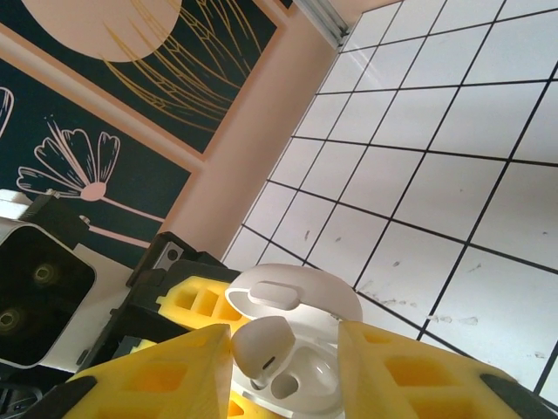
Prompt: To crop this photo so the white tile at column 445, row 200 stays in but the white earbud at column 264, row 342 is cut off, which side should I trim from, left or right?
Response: left

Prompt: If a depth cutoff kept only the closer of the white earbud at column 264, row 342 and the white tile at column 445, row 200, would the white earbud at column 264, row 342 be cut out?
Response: no

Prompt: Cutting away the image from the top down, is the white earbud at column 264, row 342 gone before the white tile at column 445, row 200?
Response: no

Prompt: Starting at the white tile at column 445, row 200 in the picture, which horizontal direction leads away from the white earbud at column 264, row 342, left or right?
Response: right

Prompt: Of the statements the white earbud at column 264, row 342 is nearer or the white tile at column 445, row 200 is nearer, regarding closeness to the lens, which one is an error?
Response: the white tile is nearer

